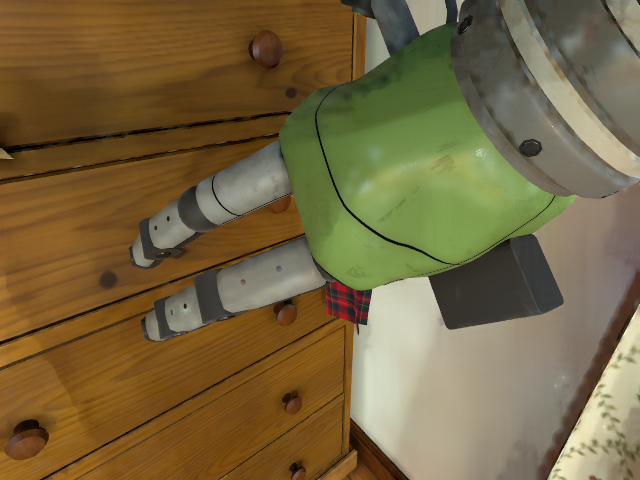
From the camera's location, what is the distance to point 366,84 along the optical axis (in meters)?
0.091

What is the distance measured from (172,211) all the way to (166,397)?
1.944 ft

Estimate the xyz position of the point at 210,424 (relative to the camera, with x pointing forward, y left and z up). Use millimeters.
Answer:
(714, 219, -369)

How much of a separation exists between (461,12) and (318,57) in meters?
0.535

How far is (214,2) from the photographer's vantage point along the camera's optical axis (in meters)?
0.442

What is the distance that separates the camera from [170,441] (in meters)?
0.665

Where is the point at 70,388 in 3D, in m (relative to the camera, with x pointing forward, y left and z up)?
(0.510, 0.356, -0.212)

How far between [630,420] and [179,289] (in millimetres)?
627

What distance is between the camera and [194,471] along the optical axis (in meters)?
0.736

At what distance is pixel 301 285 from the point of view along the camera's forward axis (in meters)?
0.118

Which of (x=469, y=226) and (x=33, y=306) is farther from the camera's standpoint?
(x=33, y=306)

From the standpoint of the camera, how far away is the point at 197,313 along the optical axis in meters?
0.135

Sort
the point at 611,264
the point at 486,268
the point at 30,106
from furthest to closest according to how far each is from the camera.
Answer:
the point at 611,264 → the point at 30,106 → the point at 486,268

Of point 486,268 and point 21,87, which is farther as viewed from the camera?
point 21,87

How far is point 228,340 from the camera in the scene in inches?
26.02

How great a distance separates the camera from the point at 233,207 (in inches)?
5.27

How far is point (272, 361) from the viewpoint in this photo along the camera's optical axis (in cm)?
75.6

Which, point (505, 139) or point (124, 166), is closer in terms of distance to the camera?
point (505, 139)

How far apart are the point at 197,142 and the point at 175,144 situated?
0.030 metres

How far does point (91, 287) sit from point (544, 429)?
0.768m

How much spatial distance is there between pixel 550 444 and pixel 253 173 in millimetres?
766

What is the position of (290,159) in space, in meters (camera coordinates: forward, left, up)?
(0.107, 0.009, 0.024)

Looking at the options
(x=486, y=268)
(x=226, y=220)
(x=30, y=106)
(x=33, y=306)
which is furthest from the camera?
(x=33, y=306)
